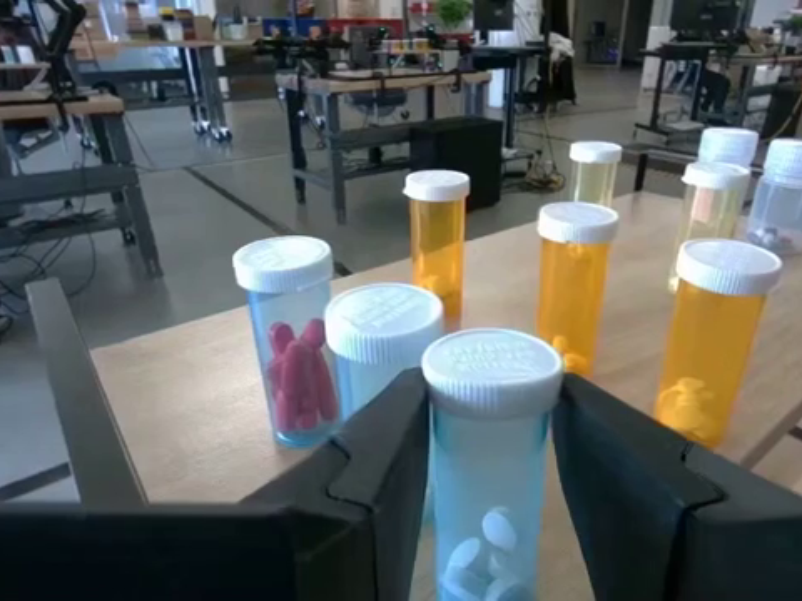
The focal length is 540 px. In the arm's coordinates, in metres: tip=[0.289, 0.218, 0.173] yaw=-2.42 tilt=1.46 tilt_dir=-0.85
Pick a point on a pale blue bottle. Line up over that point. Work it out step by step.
Pale blue bottle: pixel (493, 438)
Spot straight below the gripper: (499, 399)
Offset right in the image ≈ -0.002 m
Offset up in the image ≈ -0.014 m
Image right, in the arm's axes = (cos(yaw), sin(yaw)) = (cos(-2.42), sin(-2.42)) = (-0.751, -0.661)
Image up, in the arm's axes = (-sin(yaw), cos(yaw)) = (0.661, -0.751)
Move = offset right × image right + offset up × image up = -0.002 × (-0.751, -0.661) + (-0.014) × (0.661, -0.751) = (-0.008, 0.012) m
New position = tip + move = (0.289, 0.218) + (-0.008, 0.012) = (0.281, 0.230) m
Length of the move = √((-0.008)² + 0.012²) = 0.014 m
Lined up already (within 0.02 m)? 0.014 < 0.02, so yes
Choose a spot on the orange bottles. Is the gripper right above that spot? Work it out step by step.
Orange bottles: pixel (577, 286)
Spot straight below the gripper: (499, 399)
Offset right in the image ≈ 0.034 m
Offset up in the image ≈ 0.083 m
Image right, in the arm's axes = (cos(yaw), sin(yaw)) = (cos(-2.42), sin(-2.42)) = (-0.751, -0.661)
Image up, in the arm's axes = (-sin(yaw), cos(yaw)) = (0.661, -0.751)
Move = offset right × image right + offset up × image up = 0.034 × (-0.751, -0.661) + 0.083 × (0.661, -0.751) = (0.029, -0.085) m
New position = tip + move = (0.289, 0.218) + (0.029, -0.085) = (0.318, 0.133) m
Length of the move = √(0.029² + (-0.085)²) = 0.090 m
Lined up (within 0.02 m)? 0.090 ≥ 0.02, so no
